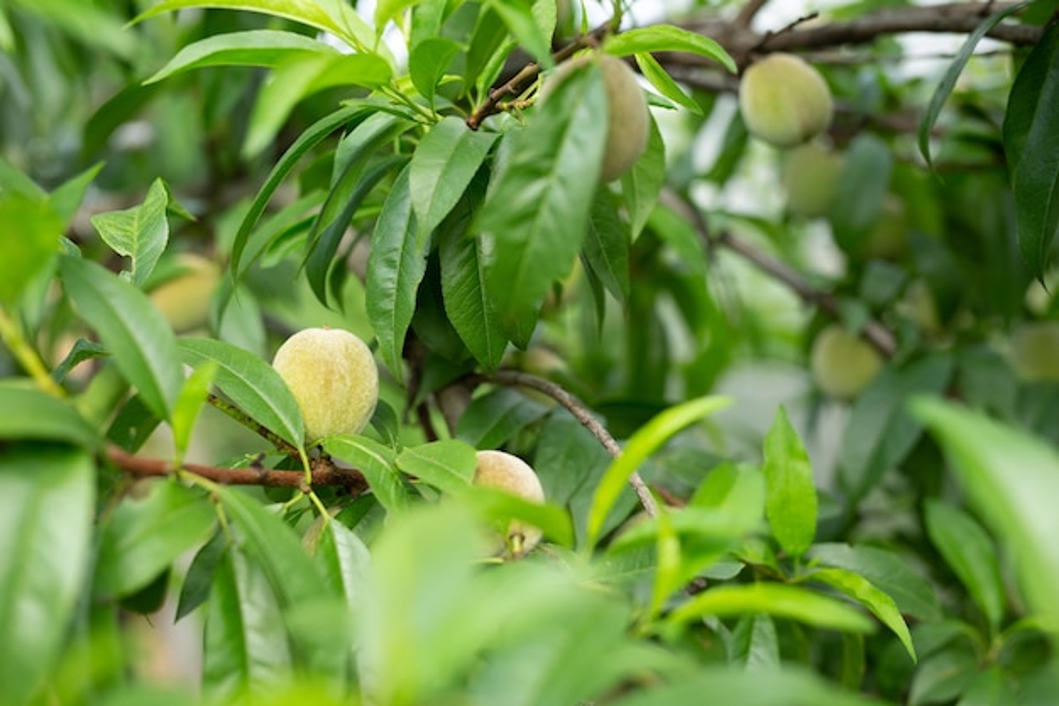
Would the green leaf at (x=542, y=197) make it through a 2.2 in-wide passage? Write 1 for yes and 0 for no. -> 1
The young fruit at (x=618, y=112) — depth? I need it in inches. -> 22.7 in
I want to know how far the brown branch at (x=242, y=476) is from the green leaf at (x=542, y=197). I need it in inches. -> 6.0 in
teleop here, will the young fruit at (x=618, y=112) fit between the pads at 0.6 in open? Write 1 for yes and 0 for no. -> 0
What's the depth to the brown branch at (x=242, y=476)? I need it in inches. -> 22.8 in
